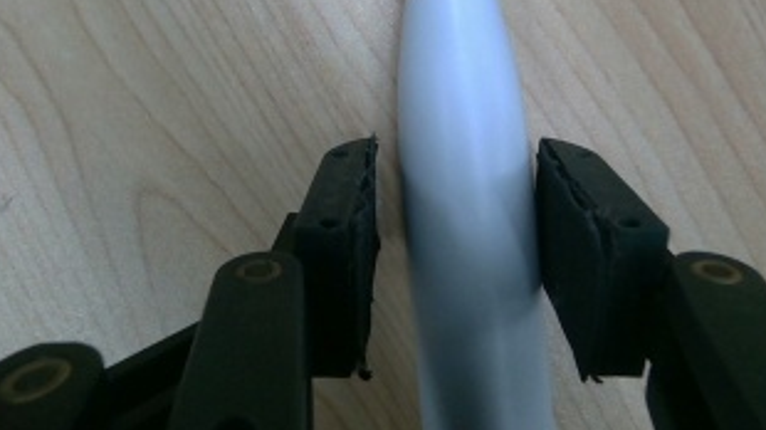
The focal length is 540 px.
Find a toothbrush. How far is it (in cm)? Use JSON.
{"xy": [460, 117], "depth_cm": 8.6}
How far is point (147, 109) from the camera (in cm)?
10.9
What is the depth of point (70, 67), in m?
0.107
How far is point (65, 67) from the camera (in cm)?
10.7
